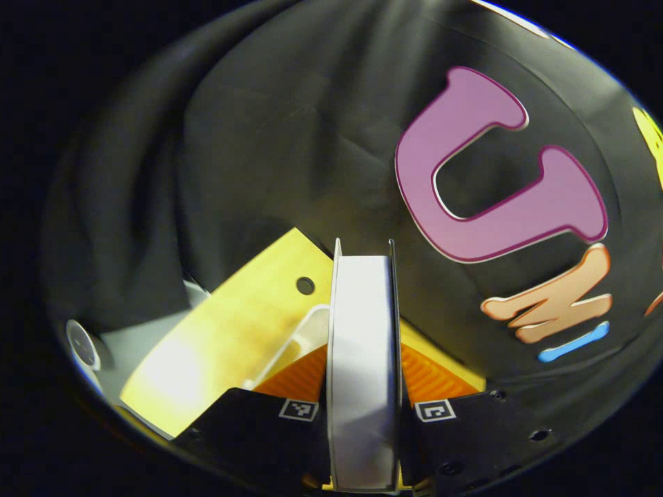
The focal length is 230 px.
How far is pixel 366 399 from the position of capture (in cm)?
8.9

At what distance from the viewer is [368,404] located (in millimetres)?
86

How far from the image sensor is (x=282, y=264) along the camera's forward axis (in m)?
0.55

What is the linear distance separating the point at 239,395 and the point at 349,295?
93 millimetres

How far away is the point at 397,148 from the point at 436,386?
0.35 meters

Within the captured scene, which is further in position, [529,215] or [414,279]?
[414,279]

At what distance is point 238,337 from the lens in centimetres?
40.0

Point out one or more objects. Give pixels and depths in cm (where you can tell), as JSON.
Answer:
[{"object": "counter", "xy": [141, 342]}, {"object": "white book", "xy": [364, 332], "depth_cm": 11.7}]

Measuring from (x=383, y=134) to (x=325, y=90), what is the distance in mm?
129

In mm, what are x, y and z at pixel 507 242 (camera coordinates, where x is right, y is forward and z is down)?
(223, 217, -11)

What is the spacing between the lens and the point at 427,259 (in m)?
0.38

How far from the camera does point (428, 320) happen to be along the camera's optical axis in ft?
1.59

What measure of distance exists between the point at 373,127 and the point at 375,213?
0.579ft

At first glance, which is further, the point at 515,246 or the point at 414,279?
the point at 414,279

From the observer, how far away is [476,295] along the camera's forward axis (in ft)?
1.18

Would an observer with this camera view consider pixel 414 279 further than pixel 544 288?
Yes

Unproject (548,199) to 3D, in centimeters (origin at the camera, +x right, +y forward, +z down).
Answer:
(24.2, 15.4, -6.9)

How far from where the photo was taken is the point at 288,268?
1.799 ft
